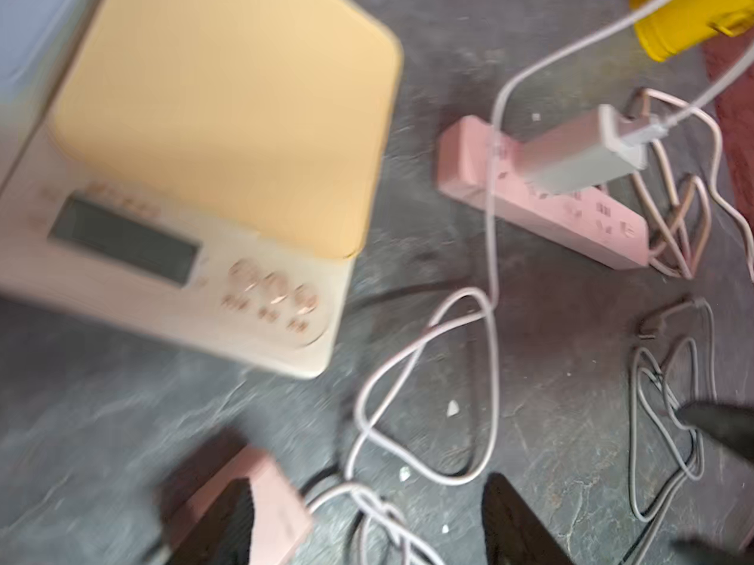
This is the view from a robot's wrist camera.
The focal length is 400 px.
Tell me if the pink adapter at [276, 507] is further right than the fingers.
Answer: No
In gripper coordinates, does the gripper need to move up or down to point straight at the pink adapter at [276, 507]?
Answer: Down
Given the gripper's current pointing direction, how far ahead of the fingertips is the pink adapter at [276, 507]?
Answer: About 4.1 cm
